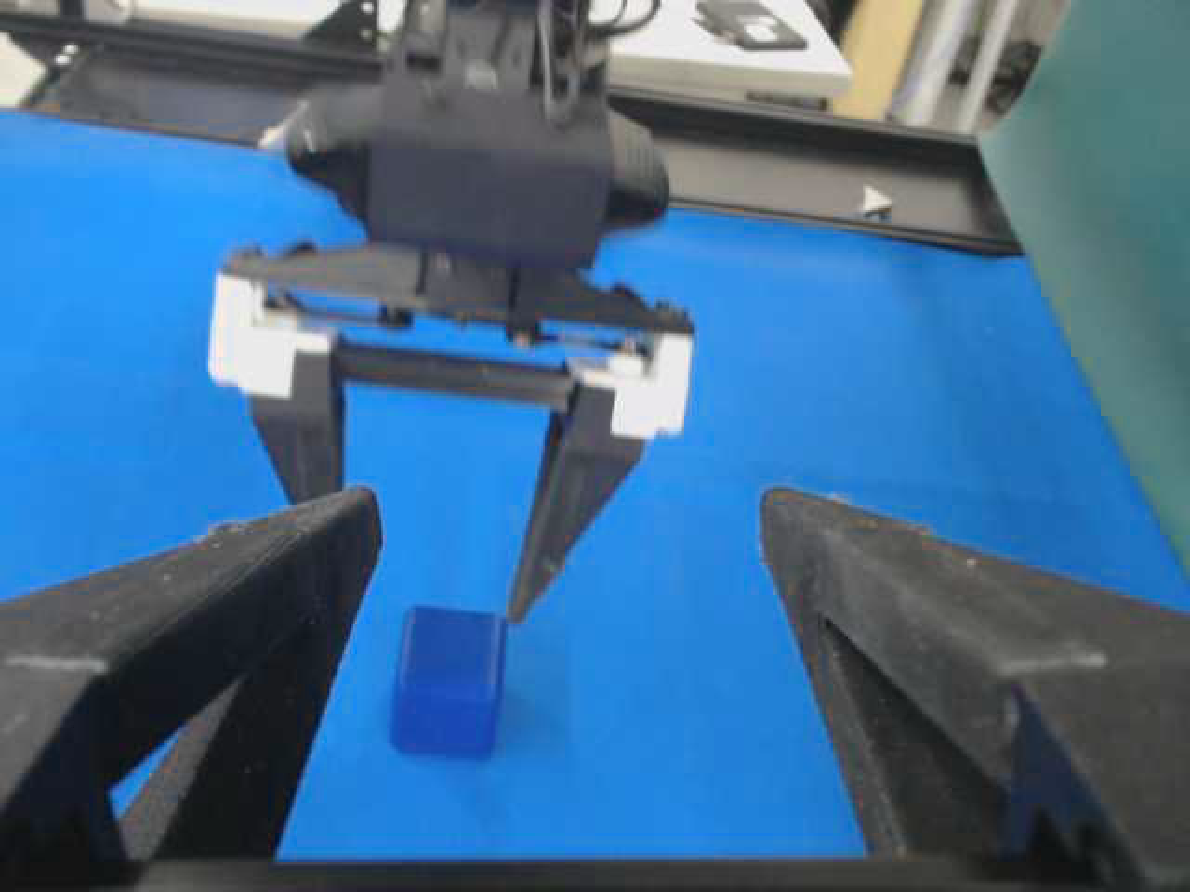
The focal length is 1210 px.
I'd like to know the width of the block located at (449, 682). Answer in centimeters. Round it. 4 centimeters
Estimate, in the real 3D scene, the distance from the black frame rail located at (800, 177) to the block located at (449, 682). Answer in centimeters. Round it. 57 centimeters
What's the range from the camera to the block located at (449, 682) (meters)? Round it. 0.43 meters
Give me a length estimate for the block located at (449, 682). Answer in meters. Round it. 0.05 meters
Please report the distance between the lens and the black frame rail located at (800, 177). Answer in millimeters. 876 millimeters
